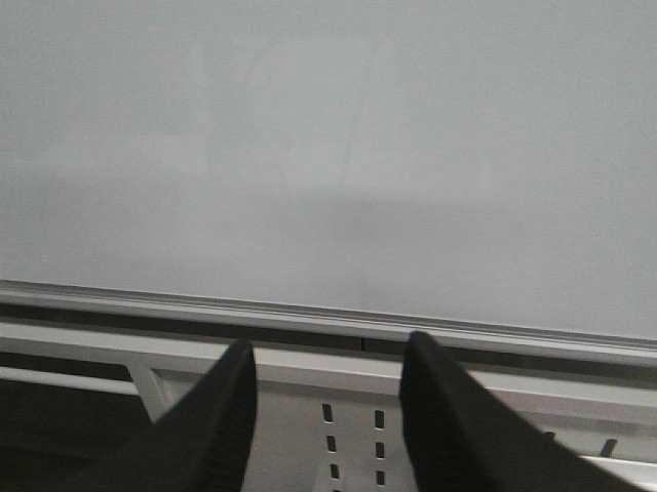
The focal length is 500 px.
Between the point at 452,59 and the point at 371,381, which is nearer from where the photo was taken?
the point at 452,59

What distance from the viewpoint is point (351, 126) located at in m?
0.257

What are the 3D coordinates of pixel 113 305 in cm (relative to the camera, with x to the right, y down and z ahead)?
(-15.8, 5.1, 36.6)

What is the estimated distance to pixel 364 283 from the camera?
32.1 centimetres

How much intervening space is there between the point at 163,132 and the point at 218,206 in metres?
0.052

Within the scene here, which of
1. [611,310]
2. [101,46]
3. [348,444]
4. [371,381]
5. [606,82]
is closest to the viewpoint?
[606,82]

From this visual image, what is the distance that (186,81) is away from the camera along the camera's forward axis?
25.7 centimetres

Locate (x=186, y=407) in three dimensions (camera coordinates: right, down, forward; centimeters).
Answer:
(-2.4, 2.8, 8.3)

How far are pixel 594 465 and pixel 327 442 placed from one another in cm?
40.3

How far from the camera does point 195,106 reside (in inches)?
10.42

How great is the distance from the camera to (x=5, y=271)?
364mm

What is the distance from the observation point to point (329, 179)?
279 mm

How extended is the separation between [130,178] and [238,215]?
0.067m

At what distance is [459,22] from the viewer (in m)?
0.218

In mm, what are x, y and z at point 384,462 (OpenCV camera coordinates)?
(46, 201, 446)

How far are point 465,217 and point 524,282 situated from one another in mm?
58

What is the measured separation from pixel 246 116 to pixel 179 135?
1.67 inches

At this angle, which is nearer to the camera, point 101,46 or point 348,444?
point 101,46

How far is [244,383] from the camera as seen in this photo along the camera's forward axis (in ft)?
0.318

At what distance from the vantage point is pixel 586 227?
26.9 centimetres

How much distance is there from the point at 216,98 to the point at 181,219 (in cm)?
8.8

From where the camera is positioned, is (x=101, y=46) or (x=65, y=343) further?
(x=65, y=343)

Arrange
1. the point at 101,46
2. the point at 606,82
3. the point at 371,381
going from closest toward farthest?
the point at 606,82, the point at 101,46, the point at 371,381
